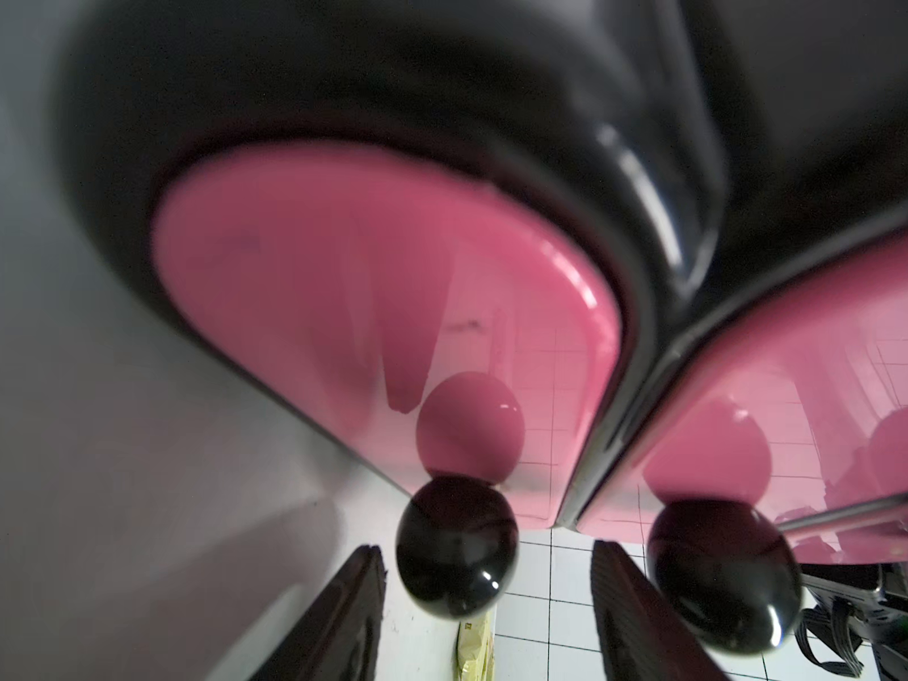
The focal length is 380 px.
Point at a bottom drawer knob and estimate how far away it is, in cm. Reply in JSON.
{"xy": [457, 546], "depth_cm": 8.3}
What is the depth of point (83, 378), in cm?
4.1
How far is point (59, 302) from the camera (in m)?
0.04
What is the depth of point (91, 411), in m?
0.04
